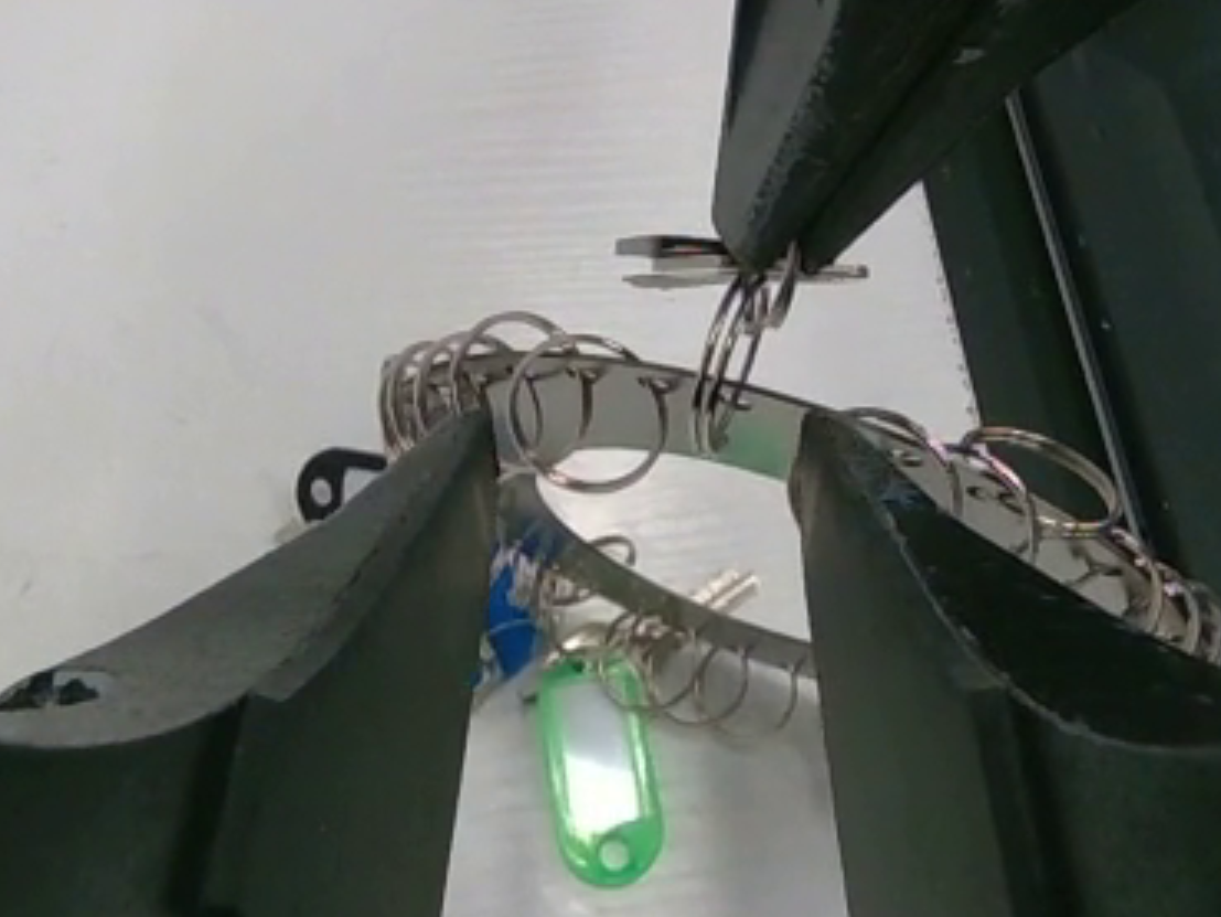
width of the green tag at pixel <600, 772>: 0.022 meters.
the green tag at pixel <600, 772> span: 0.045 meters.
